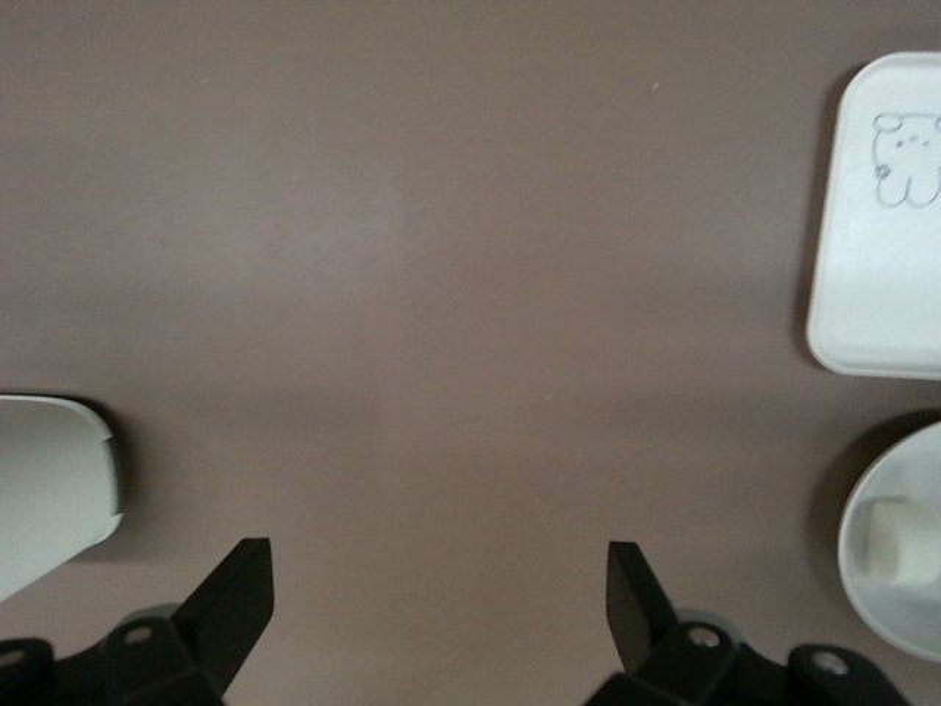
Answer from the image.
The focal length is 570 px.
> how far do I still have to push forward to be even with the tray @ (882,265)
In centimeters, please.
26.1
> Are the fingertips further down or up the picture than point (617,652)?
up
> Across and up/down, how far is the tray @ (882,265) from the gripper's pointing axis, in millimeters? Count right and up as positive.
309, 109
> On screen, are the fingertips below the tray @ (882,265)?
yes
